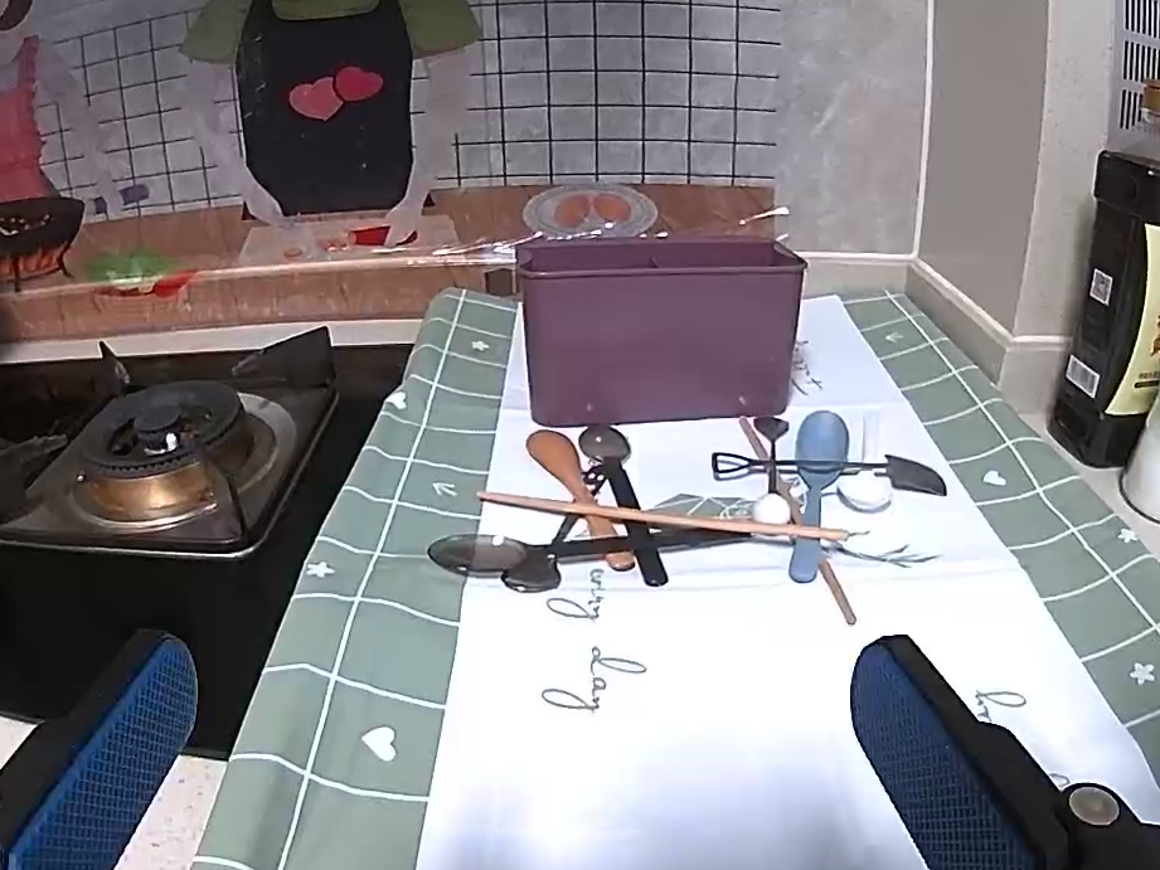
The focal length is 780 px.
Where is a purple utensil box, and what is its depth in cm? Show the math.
Pixel: (632, 325)
Edges: (524, 334), (796, 326)
Apparent size = sqrt((796 - 524)**2 + (334 - 326)**2) = 272 px
True size ~ 17.9 cm
Distance = focal length * true size / apparent size = 780 * 17.9 / 272 = 51.3 cm
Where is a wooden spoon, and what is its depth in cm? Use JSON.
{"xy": [556, 456], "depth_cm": 48.0}
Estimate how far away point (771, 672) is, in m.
0.31
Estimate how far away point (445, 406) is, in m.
0.54
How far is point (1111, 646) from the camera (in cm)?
28.1
